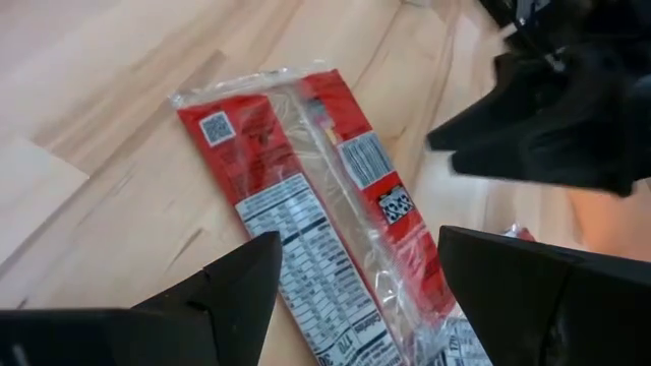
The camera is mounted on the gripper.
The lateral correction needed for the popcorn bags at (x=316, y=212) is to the left.
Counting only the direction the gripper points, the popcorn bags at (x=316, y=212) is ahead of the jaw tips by 6.2 cm.
